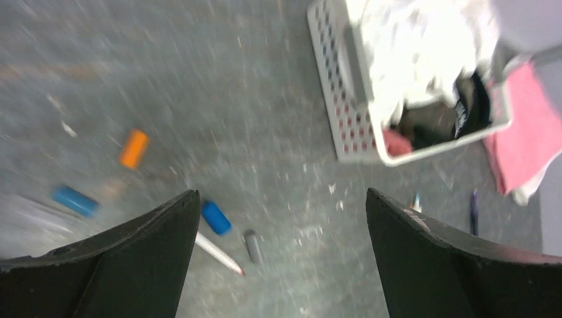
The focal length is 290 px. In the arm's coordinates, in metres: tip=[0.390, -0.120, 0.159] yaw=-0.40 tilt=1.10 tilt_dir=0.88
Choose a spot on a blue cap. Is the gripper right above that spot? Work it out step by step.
Blue cap: pixel (215, 218)
Where the gripper would land: (209, 198)
Error right in the picture ≈ 0.003 m
Error up in the picture ≈ -0.018 m
Picture right, in the arm's axes = (cos(yaw), sin(yaw)) = (cos(-0.40), sin(-0.40)) = (0.921, -0.389)
Picture up, in the arm's axes = (-sin(yaw), cos(yaw)) = (0.389, 0.921)
Move = error right * picture right + error up * picture up = 0.003 * (0.921, -0.389) + (-0.018) * (0.389, 0.921) = (-0.004, -0.018) m
Goal = tip + move = (0.390, -0.120) + (-0.004, -0.018) = (0.386, -0.138) m
Length of the move = sqrt((-0.004)^2 + (-0.018)^2) = 0.018 m
Lined up (within 0.02 m)? 0.018 < 0.02, so yes
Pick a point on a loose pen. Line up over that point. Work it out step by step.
Loose pen: pixel (215, 251)
Where the gripper would land: (209, 198)
Error right in the picture ≈ 0.005 m
Error up in the picture ≈ -0.049 m
Picture right, in the arm's axes = (cos(yaw), sin(yaw)) = (cos(-0.40), sin(-0.40)) = (0.921, -0.389)
Picture up, in the arm's axes = (-sin(yaw), cos(yaw)) = (0.389, 0.921)
Move = error right * picture right + error up * picture up = 0.005 * (0.921, -0.389) + (-0.049) * (0.389, 0.921) = (-0.014, -0.047) m
Goal = tip + move = (0.390, -0.120) + (-0.014, -0.047) = (0.376, -0.167) m
Length of the move = sqrt((-0.014)^2 + (-0.047)^2) = 0.049 m
Lined up before the move (within 0.02 m)? 0.049 >= 0.02, so no
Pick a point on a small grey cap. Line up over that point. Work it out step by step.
Small grey cap: pixel (251, 245)
Where the gripper would land: (209, 198)
Error right in the picture ≈ 0.044 m
Error up in the picture ≈ -0.048 m
Picture right, in the arm's axes = (cos(yaw), sin(yaw)) = (cos(-0.40), sin(-0.40)) = (0.921, -0.389)
Picture up, in the arm's axes = (-sin(yaw), cos(yaw)) = (0.389, 0.921)
Move = error right * picture right + error up * picture up = 0.044 * (0.921, -0.389) + (-0.048) * (0.389, 0.921) = (0.022, -0.061) m
Goal = tip + move = (0.390, -0.120) + (0.022, -0.061) = (0.412, -0.181) m
Length of the move = sqrt(0.022^2 + (-0.061)^2) = 0.065 m
Lined up before the move (within 0.02 m)? 0.065 >= 0.02, so no
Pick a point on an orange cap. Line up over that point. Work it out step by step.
Orange cap: pixel (134, 148)
Where the gripper would land: (209, 198)
Error right in the picture ≈ -0.068 m
Error up in the picture ≈ 0.042 m
Picture right, in the arm's axes = (cos(yaw), sin(yaw)) = (cos(-0.40), sin(-0.40)) = (0.921, -0.389)
Picture up, in the arm's axes = (-sin(yaw), cos(yaw)) = (0.389, 0.921)
Move = error right * picture right + error up * picture up = -0.068 * (0.921, -0.389) + 0.042 * (0.389, 0.921) = (-0.046, 0.065) m
Goal = tip + move = (0.390, -0.120) + (-0.046, 0.065) = (0.344, -0.055) m
Length of the move = sqrt((-0.046)^2 + 0.065^2) = 0.080 m
Lined up before the move (within 0.02 m)? 0.080 >= 0.02, so no
